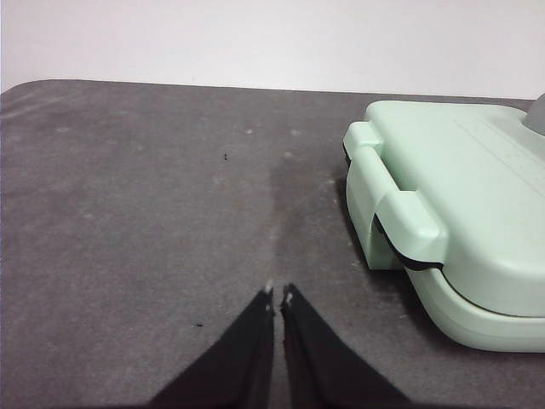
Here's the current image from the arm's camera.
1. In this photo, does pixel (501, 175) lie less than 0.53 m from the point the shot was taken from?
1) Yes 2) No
1)
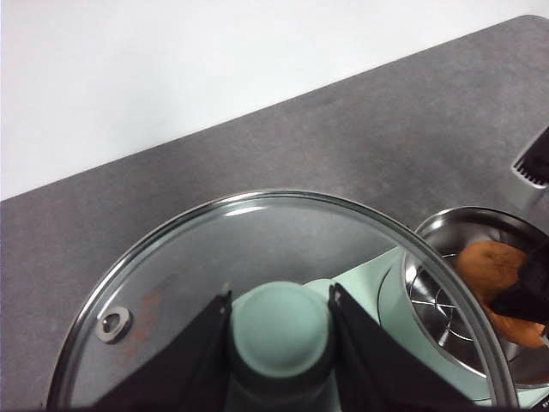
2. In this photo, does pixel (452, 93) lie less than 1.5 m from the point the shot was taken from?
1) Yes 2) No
1)
